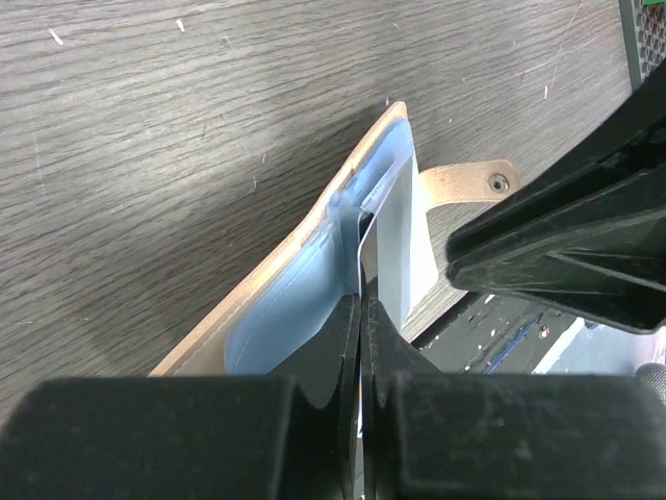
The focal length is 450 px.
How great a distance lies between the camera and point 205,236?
0.160 meters

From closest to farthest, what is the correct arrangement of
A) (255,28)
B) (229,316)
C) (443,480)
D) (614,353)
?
(443,480), (229,316), (255,28), (614,353)

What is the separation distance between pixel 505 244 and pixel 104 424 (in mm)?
142

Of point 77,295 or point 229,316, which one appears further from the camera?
point 77,295

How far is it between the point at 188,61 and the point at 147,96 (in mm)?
18

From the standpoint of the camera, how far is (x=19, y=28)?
118 millimetres

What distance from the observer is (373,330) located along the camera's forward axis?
109 mm

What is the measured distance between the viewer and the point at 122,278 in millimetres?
145

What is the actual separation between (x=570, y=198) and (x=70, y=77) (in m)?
0.159

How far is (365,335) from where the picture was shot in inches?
4.21

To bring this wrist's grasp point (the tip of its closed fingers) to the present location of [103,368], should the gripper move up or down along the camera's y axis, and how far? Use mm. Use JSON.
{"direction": "down", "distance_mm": 18}

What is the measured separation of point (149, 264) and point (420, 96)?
0.146 metres

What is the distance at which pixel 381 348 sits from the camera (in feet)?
0.318

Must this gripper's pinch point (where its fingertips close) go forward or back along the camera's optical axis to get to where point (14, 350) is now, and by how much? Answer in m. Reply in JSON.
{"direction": "back", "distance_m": 0.019}

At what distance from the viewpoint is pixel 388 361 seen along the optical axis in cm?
8.9

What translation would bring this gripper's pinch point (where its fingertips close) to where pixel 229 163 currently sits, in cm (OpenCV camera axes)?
(-4.4, -4.9, 1.1)

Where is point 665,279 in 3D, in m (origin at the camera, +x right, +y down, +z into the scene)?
(0.115, 0.010, 0.146)

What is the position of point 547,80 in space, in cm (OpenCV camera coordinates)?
(14.8, -11.6, 29.7)

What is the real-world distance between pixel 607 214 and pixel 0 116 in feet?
0.563

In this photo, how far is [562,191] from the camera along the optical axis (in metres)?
0.152

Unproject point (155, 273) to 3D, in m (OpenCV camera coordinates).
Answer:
(-0.057, 0.008, 0.151)

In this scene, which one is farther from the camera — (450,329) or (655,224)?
(450,329)

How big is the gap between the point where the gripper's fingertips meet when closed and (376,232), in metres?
0.036

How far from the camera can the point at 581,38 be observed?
317mm

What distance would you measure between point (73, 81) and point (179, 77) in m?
0.030

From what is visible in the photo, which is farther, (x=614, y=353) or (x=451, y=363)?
(x=614, y=353)

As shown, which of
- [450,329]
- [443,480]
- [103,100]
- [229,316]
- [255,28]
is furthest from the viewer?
[450,329]
